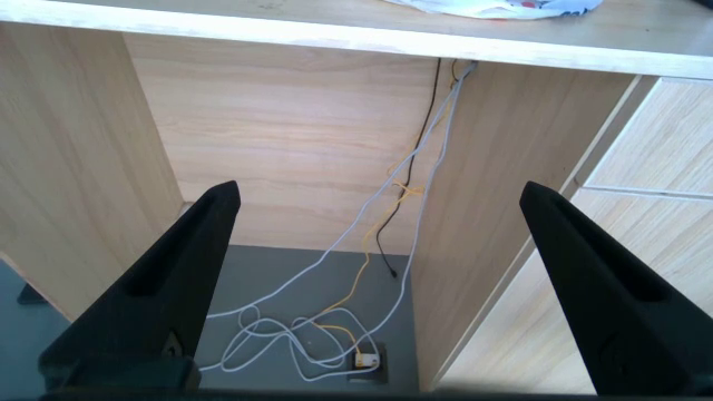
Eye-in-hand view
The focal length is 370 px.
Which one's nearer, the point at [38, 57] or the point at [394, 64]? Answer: The point at [38, 57]
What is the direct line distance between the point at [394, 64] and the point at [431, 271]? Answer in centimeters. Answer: Around 52.0 cm
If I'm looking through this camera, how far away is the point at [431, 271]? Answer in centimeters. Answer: Around 99.6 cm
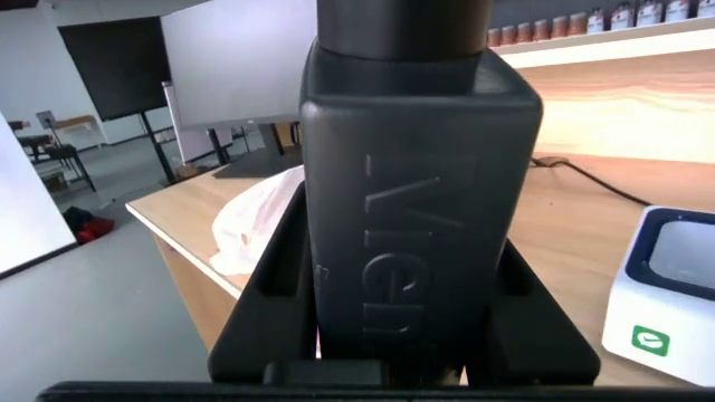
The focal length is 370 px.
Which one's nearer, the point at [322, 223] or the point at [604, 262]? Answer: The point at [322, 223]
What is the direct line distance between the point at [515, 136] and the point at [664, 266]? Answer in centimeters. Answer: Around 26.6 cm
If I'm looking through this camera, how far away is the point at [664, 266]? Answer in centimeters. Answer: Around 24.1 cm
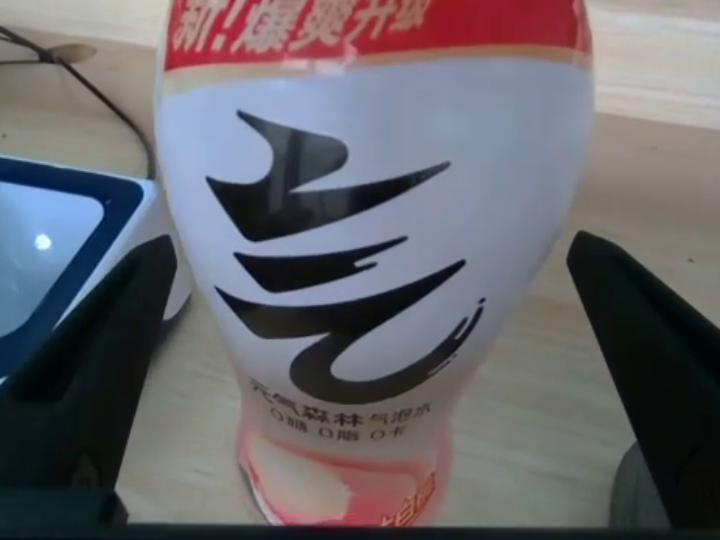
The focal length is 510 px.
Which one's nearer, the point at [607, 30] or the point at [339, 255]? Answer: The point at [339, 255]
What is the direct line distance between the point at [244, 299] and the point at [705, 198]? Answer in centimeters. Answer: Around 36.7 cm
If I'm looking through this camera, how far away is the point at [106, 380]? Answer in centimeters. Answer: Around 8.3 cm
